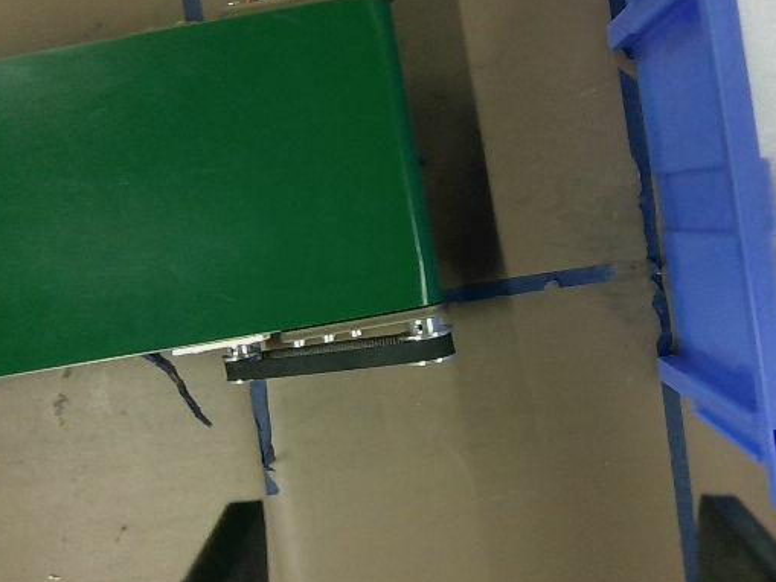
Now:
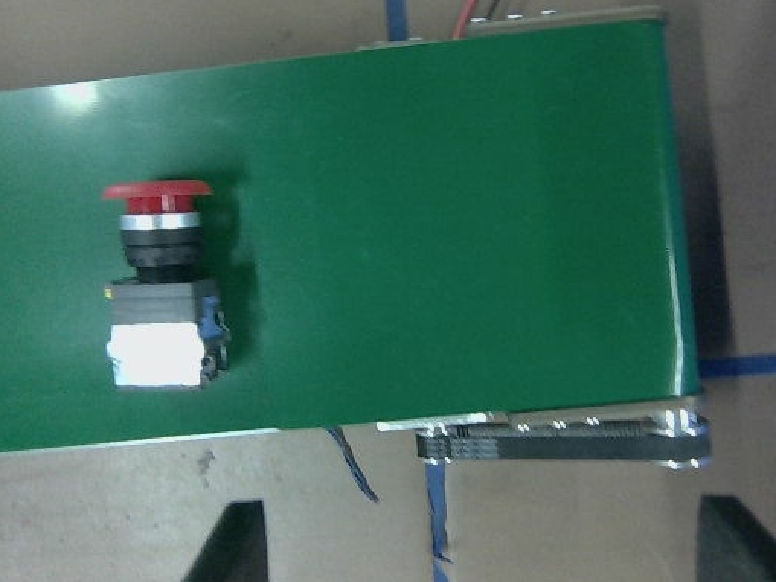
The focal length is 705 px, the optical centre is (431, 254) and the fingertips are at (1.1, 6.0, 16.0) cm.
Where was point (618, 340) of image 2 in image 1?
[369, 264]
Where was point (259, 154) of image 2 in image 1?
[70, 123]
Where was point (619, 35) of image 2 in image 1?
[349, 9]
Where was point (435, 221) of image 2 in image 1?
[213, 172]
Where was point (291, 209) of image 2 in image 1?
[100, 167]
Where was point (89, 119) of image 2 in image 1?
out of view
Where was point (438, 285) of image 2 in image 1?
[218, 227]
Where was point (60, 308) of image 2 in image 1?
out of view
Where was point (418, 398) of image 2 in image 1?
[207, 324]
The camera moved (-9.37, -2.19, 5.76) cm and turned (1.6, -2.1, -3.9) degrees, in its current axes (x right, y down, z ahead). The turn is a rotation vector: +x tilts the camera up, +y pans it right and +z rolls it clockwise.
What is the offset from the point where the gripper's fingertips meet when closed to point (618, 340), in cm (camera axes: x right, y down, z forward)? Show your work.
Same point in image 1: (369, 264)
Lens distortion: small
Without the rotation = (369, 264) rotated by (-1.6, 2.1, 3.9) degrees = (394, 280)
Parallax in x = 394 - 618 = -224 px
Pixels from centre = 394 - 431 = -37 px
Depth = (focal length · move right - pixels from centre · move ahead) / parallax = (705 · (-9.37) - (-37) · 5.76) / (-224) = (-6605.85 - (-213.12)) / (-224) = -6392.73 / (-224) = 28.5 cm
Right of the camera = (x - centre x) · depth / focal length = (618 - 431) · 28.5 / 705 = 7.6 cm
Down from the camera = (y - centre y) · depth / focal length = (340 - 254) · 28.5 / 705 = 3.5 cm
From the fingertips = (right, down, depth) - fingertips = (7.6, 3.5, 28.5) - (1.1, 6.0, 16.0) = (6.5, -2.5, 12.5) cm
Would closing now pinch that exact spot? no
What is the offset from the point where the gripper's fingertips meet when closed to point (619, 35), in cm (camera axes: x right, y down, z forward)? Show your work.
Same point in image 1: (349, 9)
Lens distortion: small
Without the rotation = (349, 9) rotated by (-1.6, 2.1, 3.9) degrees = (392, 28)
Parallax in x = 392 - 619 = -227 px
Pixels from centre = 392 - 431 = -39 px
Depth = (focal length · move right - pixels from centre · move ahead) / parallax = (705 · (-9.37) - (-39) · 5.76) / (-227) = (-6605.85 - (-224.64)) / (-227) = -6381.21 / (-227) = 28.1 cm
Right of the camera = (x - centre x) · depth / focal length = (619 - 431) · 28.1 / 705 = 7.5 cm
Down from the camera = (y - centre y) · depth / focal length = (35 - 254) · 28.1 / 705 = -8.7 cm
From the fingertips = (right, down, depth) - fingertips = (7.5, -8.7, 28.1) - (1.1, 6.0, 16.0) = (6.4, -14.7, 12.1) cm
Would closing now pinch that exact spot? no
